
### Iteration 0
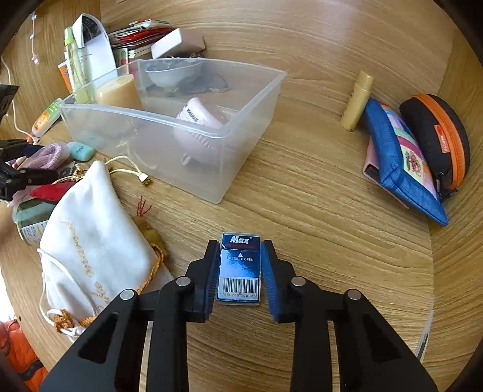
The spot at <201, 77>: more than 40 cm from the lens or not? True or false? false

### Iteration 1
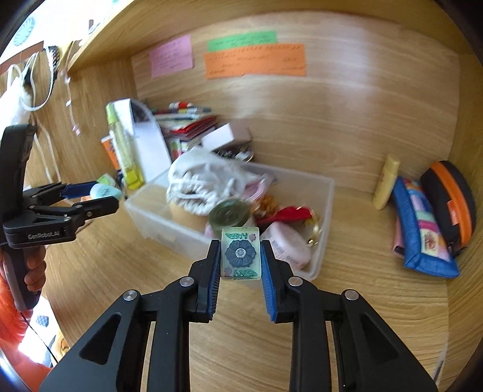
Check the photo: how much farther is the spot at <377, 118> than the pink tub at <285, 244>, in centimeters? The spot at <377, 118> is farther by 5.8 cm.
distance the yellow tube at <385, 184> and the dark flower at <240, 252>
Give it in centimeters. 28.9 cm or so.
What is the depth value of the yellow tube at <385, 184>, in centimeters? About 24.6 cm from the camera.
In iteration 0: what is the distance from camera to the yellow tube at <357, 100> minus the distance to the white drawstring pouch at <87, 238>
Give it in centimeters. Around 11.9 cm deeper.
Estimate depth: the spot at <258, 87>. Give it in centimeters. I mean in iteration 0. It's 20.1 cm away.
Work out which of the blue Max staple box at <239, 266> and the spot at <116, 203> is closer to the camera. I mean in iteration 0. The spot at <116, 203>, I think.
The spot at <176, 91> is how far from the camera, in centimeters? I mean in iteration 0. Estimated at 25.3 cm.
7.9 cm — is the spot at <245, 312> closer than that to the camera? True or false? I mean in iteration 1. false
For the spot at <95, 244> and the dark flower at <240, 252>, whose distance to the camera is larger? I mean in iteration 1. That would be the spot at <95, 244>.
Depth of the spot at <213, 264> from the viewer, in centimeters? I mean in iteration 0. 9.5 cm, roughly.
